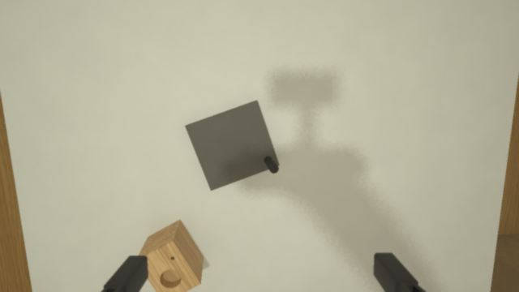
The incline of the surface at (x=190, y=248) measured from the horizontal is 90°.
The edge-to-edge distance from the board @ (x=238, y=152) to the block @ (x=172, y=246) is 0.070 metres.
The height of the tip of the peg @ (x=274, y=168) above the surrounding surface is 0.056 metres.
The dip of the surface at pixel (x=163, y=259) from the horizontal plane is 0°.
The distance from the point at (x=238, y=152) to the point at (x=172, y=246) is 0.165 metres.
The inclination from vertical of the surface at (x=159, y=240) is 0°.
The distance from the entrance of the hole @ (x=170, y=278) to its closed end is 0.015 metres.
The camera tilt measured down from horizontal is 78°.
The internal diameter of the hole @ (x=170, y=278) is 0.029 metres.
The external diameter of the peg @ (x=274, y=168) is 0.013 metres.
